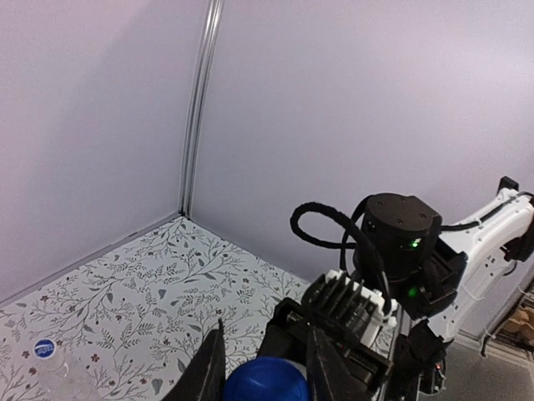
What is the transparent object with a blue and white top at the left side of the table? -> It is a clear plastic bottle.
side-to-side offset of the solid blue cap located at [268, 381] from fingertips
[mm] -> 1 mm right
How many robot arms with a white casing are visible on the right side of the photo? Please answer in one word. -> One
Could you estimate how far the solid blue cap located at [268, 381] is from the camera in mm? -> ~77 mm
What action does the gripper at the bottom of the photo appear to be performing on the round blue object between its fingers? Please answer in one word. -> Grasping
